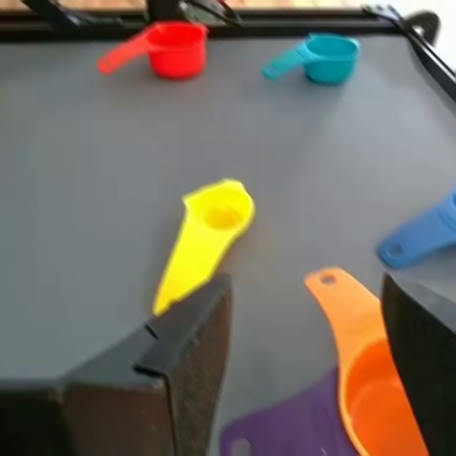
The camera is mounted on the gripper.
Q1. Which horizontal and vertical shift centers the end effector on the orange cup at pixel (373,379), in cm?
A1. Slide 4.5 cm to the right and 11.2 cm down.

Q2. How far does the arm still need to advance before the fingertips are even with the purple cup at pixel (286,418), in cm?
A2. Roughly 6.3 cm.

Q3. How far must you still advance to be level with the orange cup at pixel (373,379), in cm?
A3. About 10.0 cm along the axis.

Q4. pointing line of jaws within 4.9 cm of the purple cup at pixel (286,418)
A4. no

